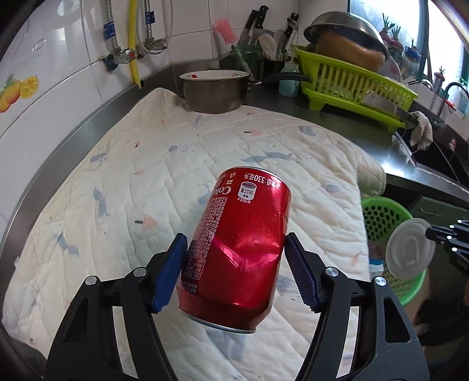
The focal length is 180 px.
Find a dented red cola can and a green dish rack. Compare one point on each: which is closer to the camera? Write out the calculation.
Dented red cola can: at (232, 261), depth ~ 8.8 cm
Green dish rack: at (339, 83), depth ~ 37.3 cm
Depths: 8.8 < 37.3
Closer to the camera: dented red cola can
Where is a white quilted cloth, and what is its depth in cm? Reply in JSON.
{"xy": [154, 170], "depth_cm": 30.4}
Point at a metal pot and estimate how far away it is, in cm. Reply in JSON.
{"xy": [210, 91], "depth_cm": 38.1}
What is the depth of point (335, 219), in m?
0.23
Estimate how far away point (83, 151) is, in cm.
25.2
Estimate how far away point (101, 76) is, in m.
0.26
